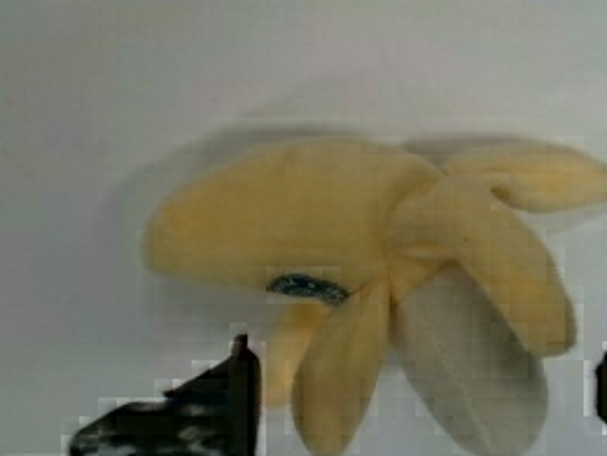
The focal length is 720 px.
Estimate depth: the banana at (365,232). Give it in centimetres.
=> Looks like 17.7 centimetres.
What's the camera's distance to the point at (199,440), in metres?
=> Roughly 0.110 metres from the viewpoint.
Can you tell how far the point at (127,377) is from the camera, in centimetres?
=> I'd say 20.2 centimetres.
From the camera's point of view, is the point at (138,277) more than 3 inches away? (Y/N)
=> Y
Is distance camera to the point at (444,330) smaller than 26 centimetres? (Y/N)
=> Y
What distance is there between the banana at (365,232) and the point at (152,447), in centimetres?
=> It's about 8.4 centimetres.
